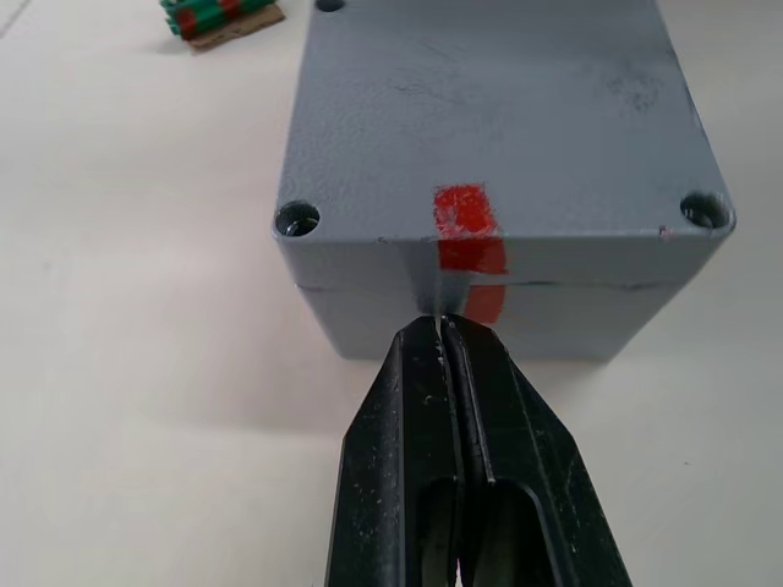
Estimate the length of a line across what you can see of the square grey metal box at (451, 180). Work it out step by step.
Actual size ~ 7.6 cm
Edges: (279, 180), (723, 180)
Apparent size = 723 - 279 = 444 px
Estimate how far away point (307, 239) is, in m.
0.08
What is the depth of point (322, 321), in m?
0.11
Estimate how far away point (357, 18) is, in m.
0.10
